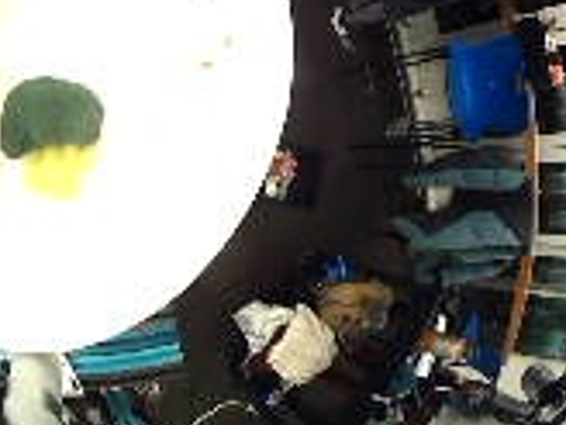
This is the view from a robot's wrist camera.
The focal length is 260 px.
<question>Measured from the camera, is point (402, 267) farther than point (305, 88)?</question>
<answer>yep</answer>
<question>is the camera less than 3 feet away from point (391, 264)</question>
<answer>nope</answer>
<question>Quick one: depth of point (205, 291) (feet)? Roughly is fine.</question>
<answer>about 4 feet</answer>
